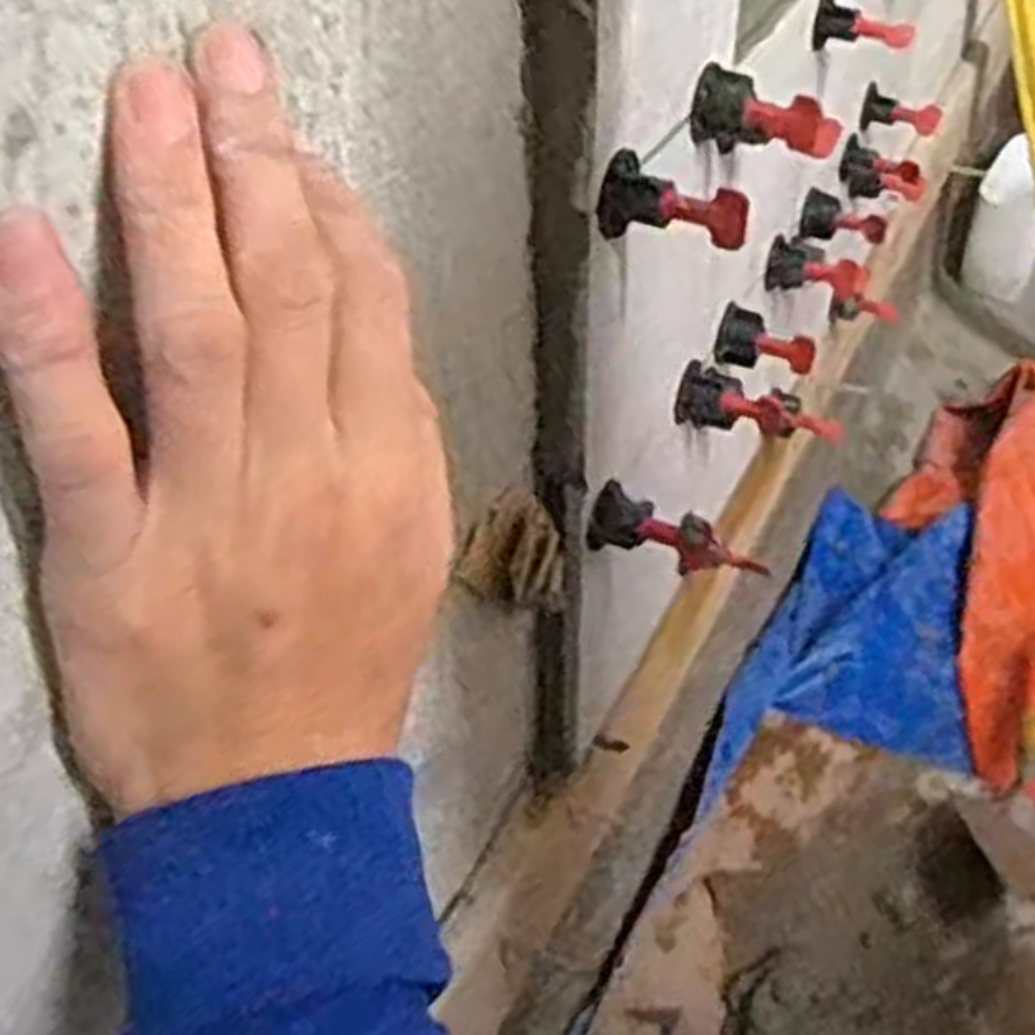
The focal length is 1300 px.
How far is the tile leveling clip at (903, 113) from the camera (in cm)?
85.3
